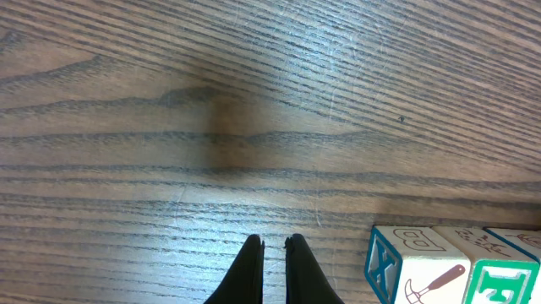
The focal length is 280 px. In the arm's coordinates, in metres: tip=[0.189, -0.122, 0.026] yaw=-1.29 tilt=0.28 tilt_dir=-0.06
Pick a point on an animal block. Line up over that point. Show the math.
Animal block: at (522, 240)
Where the gripper would land: (262, 208)
Offset right in the image ≈ 0.126 m
Offset up in the image ≈ -0.015 m
Image right, in the arm's axes = (cos(yaw), sin(yaw)) = (cos(-1.29), sin(-1.29)) = (0.277, -0.961)
Image up, in the arm's axes = (-sin(yaw), cos(yaw)) = (0.961, 0.277)
Move = offset right × image right + offset up × image up = 0.126 × (0.277, -0.961) + (-0.015) × (0.961, 0.277) = (0.020, -0.125) m
New position = tip + move = (0.189, -0.122) + (0.020, -0.125) = (0.209, -0.247) m
Length of the move = √(0.020² + (-0.125)²) = 0.127 m
Lined up already (within 0.02 m)? 0.127 ≥ 0.02, so no
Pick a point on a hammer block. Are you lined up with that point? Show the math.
Hammer block: at (416, 266)
Where the gripper would land: (262, 208)
Offset right in the image ≈ 0.061 m
Offset up in the image ≈ -0.016 m
Image right, in the arm's axes = (cos(yaw), sin(yaw)) = (cos(-1.29), sin(-1.29)) = (0.277, -0.961)
Image up, in the arm's axes = (-sin(yaw), cos(yaw)) = (0.961, 0.277)
Move = offset right × image right + offset up × image up = 0.061 × (0.277, -0.961) + (-0.016) × (0.961, 0.277) = (0.002, -0.063) m
New position = tip + move = (0.189, -0.122) + (0.002, -0.063) = (0.191, -0.185) m
Length of the move = √(0.002² + (-0.063)²) = 0.063 m
Lined up (within 0.02 m)? 0.063 ≥ 0.02, so no
